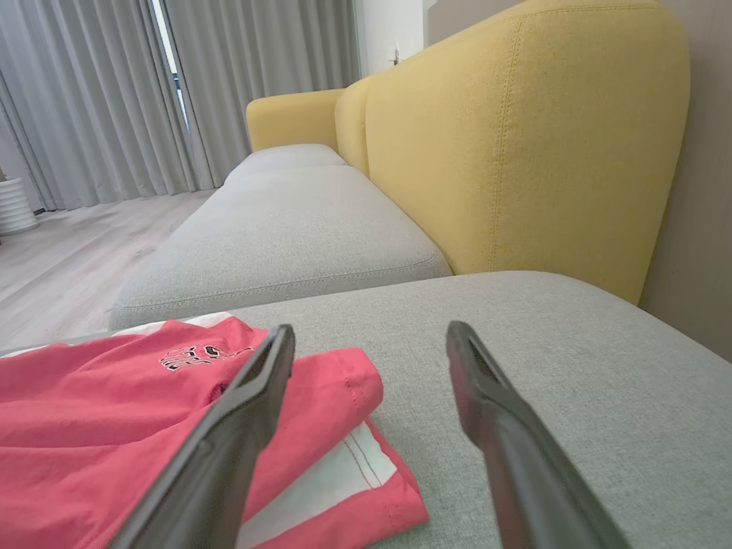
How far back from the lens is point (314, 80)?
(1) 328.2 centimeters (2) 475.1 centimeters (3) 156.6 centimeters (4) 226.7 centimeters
1
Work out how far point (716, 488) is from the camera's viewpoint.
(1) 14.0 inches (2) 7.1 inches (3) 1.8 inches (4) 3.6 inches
2
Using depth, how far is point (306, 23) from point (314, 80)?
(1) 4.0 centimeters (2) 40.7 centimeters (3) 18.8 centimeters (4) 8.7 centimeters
2
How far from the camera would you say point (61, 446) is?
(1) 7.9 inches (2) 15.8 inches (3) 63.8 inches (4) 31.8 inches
1
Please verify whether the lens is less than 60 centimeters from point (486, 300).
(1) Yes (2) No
1
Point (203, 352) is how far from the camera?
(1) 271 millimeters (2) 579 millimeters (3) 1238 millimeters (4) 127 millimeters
1
